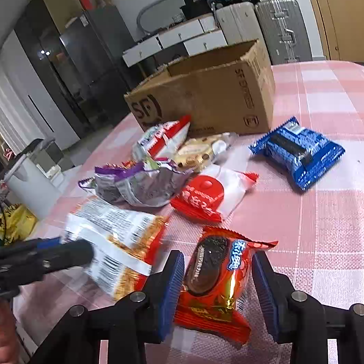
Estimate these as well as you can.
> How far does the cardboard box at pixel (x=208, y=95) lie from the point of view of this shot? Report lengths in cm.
Looks like 27.0 centimetres.
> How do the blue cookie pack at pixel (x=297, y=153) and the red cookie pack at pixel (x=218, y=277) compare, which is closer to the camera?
The red cookie pack is closest.
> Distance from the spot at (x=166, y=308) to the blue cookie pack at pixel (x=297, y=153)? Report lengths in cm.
~18.3 centimetres
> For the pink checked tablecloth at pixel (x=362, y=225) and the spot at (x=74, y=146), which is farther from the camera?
The spot at (x=74, y=146), I'd say.
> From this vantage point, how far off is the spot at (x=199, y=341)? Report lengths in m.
That's 0.128 metres.
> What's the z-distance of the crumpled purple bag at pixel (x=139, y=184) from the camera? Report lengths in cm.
That's 21.4 centimetres.
